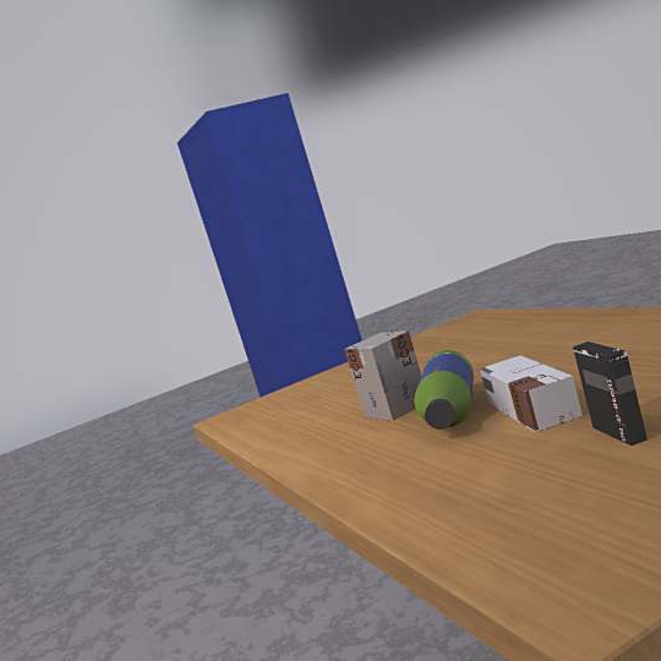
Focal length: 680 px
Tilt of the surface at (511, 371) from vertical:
90 deg
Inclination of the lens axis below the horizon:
9 deg
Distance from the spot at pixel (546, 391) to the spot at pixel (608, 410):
75 mm
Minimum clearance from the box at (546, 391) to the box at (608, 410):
34 mm
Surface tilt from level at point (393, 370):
90 deg
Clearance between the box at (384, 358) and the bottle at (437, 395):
6 mm
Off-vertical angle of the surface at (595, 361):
0 deg
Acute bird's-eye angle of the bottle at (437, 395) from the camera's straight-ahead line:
17 deg
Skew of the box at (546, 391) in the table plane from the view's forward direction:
5 deg
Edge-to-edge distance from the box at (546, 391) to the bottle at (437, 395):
13 mm
